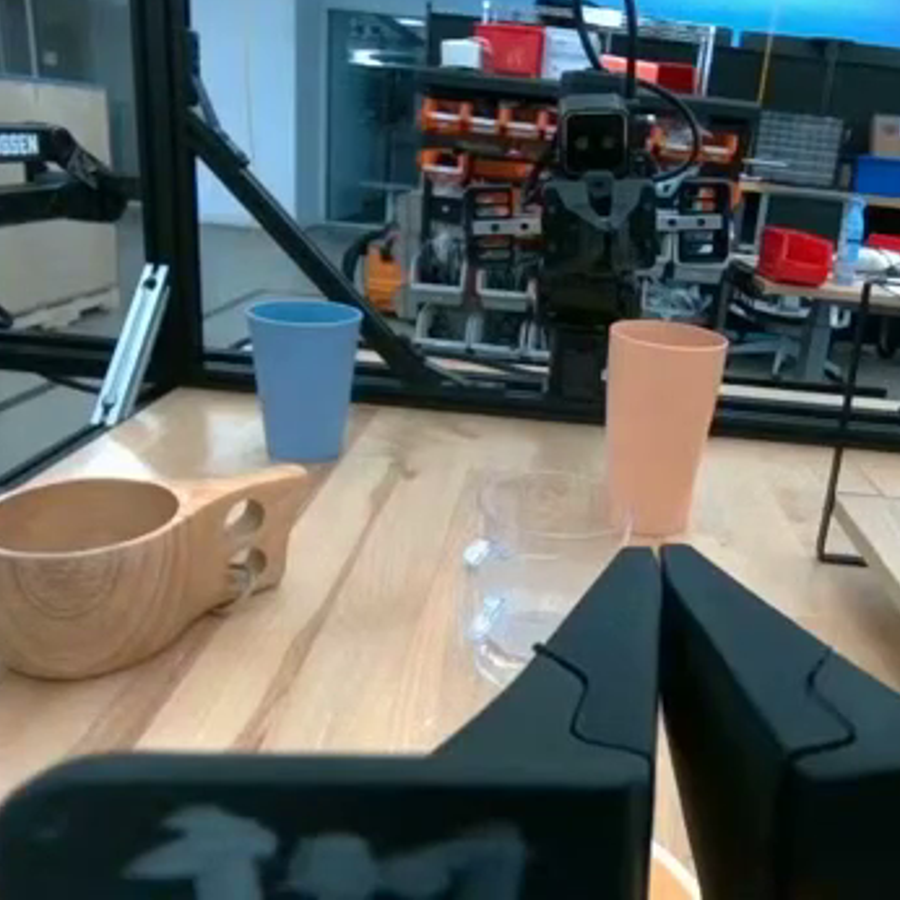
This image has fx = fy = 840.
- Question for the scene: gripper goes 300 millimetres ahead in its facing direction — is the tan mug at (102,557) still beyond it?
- Nope.
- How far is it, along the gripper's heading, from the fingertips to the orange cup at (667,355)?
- 15.5 inches or so.
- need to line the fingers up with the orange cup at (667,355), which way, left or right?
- I'm going with right.
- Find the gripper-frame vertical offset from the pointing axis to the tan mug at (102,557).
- The up/down offset of the tan mug at (102,557) from the tool axis, in the gripper frame, is 4.4 inches down.
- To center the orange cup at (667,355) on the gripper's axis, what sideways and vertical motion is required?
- Shift 1.8 inches to the right and 3.0 inches down.
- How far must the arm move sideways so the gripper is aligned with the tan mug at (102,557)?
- About 7.9 inches to the left.
